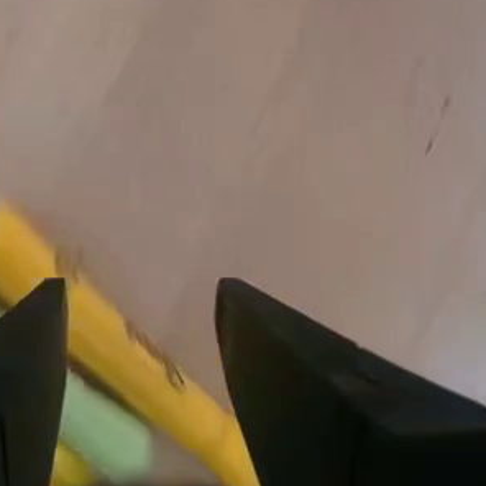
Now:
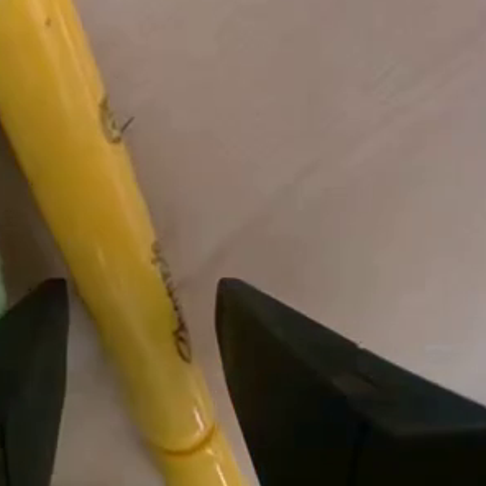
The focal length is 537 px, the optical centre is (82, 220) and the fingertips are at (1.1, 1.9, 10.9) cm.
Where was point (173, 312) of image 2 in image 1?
[159, 363]
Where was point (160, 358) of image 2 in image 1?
[161, 392]
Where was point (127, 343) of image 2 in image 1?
[131, 388]
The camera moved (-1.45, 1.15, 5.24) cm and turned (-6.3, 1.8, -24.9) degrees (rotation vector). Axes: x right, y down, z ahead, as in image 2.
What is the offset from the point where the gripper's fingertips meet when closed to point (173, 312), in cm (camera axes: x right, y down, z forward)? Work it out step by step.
In image 1: (159, 363)
Lens distortion: small
Corrected for the turn = (159, 363) rotated by (6.3, -1.8, 24.9) degrees = (88, 318)
Shift in x = 88 − 173 = -85 px
Pixels from centre = 88 − 82 = 6 px
Depth = (focal length × move right − pixels from centre × move ahead) / shift = (537 × (-1.45) − 6 × 5.24) / (-85) = (-778.65 − 31.44) / (-85) = -810.09 / (-85) = 9.5 cm
Right of the camera = (x − centre x) × depth / focal length = (173 − 82) × 9.5 / 537 = 1.6 cm
Down from the camera = (y − centre y) × depth / focal length = (312 − 220) × 9.5 / 537 = 1.6 cm
From the fingertips = (right, down, depth) − fingertips = (1.6, 1.6, 9.5) − (1.1, 1.9, 10.9) = (0.5, -0.3, -1.4) cm
Between the fingers? yes
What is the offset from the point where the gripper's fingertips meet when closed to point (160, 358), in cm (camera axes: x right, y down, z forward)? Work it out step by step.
In image 1: (161, 392)
Lens distortion: small
Corrected for the turn = (161, 392) rotated by (6.3, -1.8, 24.9) degrees = (78, 343)
Shift in x = 78 − 160 = -82 px
Pixels from centre = 78 − 82 = -4 px
Depth = (focal length × move right − pixels from centre × move ahead) / shift = (537 × (-1.45) − (-4) × 5.24) / (-82) = (-778.65 − (-20.96)) / (-82) = -757.69 / (-82) = 9.2 cm
Right of the camera = (x − centre x) × depth / focal length = (160 − 82) × 9.2 / 537 = 1.3 cm
Down from the camera = (y − centre y) × depth / focal length = (358 − 220) × 9.2 / 537 = 2.4 cm
From the fingertips = (right, down, depth) − fingertips = (1.3, 2.4, 9.2) − (1.1, 1.9, 10.9) = (0.2, 0.5, -1.7) cm
Between the fingers? yes
